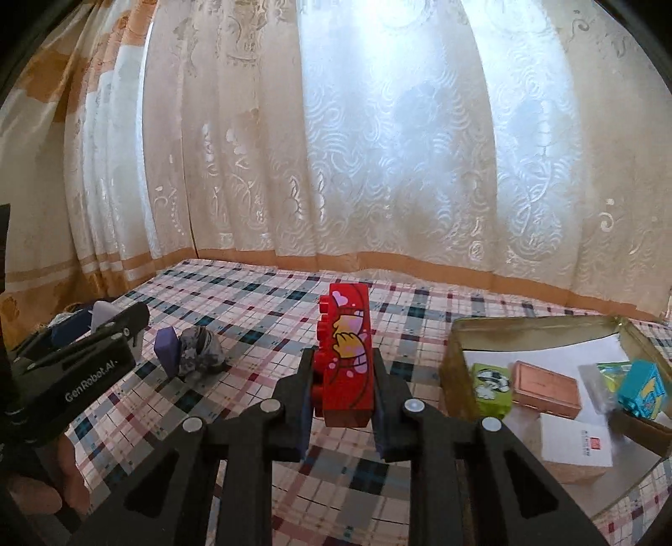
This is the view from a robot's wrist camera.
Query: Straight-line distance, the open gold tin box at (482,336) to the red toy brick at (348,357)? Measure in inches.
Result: Just about 7.0 inches.
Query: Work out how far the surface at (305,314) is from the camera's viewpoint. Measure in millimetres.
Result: Roughly 324 millimetres from the viewpoint.
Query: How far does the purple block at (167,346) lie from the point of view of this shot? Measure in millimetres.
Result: It's roughly 203 millimetres from the lens.
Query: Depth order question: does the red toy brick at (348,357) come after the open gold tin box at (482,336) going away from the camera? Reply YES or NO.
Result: NO
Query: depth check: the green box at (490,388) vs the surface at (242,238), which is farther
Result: The surface at (242,238) is farther.
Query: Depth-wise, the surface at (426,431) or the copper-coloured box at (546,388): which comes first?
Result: The nearer one is the surface at (426,431).
